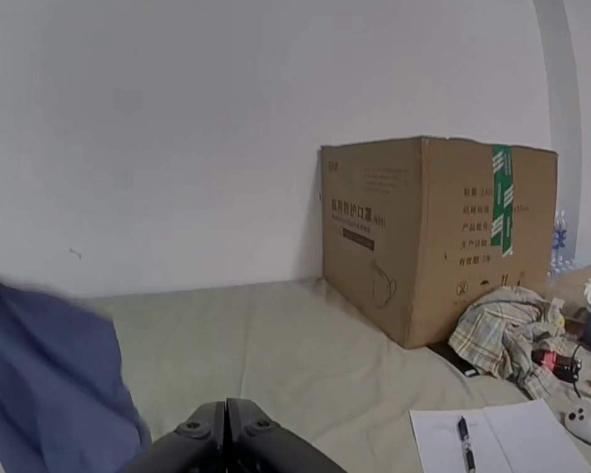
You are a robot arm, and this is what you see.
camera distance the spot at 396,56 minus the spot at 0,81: 38.3cm.
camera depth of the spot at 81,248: 109.3cm.
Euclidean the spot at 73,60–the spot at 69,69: 3.4cm.
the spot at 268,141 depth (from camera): 121.6cm.
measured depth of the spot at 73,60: 96.4cm.
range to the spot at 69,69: 96.6cm.
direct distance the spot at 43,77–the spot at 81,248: 64.3cm.
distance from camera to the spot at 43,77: 94.2cm.
